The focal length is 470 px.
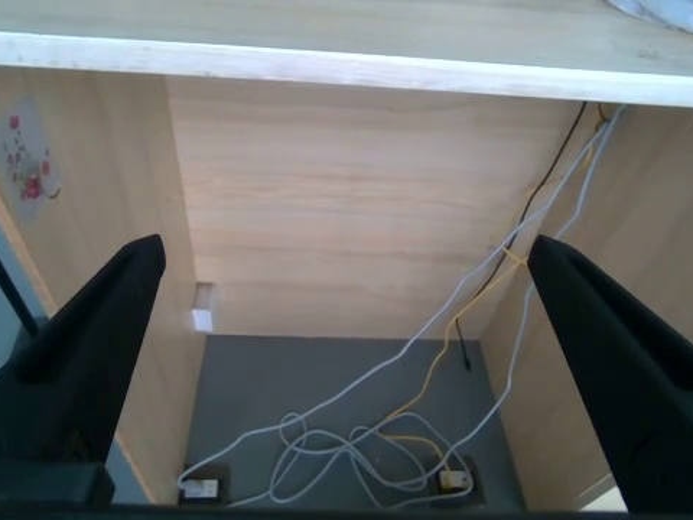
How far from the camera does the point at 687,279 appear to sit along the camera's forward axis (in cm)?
61.7

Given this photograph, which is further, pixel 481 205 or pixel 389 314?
pixel 389 314

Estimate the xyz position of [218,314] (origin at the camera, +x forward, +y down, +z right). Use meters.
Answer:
(0.994, 0.119, -0.275)

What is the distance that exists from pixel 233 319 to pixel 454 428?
537 mm

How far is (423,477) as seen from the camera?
96.3 cm

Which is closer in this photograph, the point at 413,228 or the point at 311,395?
the point at 413,228

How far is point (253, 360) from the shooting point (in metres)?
1.060

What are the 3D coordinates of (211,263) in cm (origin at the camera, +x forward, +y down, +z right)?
(87.1, 0.9, -25.4)

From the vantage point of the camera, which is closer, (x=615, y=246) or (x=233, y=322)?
(x=615, y=246)

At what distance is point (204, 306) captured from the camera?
0.911m

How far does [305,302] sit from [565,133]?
0.575m

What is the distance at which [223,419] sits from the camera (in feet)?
3.188

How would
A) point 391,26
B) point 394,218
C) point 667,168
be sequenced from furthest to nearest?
point 394,218 → point 667,168 → point 391,26

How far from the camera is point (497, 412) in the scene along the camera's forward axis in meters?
1.073

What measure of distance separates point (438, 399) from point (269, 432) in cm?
38.3

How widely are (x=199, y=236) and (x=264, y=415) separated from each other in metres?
0.421

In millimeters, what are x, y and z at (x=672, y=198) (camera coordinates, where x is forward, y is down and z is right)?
(636, -79, 422)

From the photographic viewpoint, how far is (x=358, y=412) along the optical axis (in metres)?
1.023

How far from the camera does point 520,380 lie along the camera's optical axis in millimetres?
994

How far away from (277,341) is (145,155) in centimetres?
63.8

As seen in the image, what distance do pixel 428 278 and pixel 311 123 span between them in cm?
45.0

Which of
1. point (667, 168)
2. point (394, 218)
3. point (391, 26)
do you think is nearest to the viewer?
point (391, 26)

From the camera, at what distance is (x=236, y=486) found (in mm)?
899
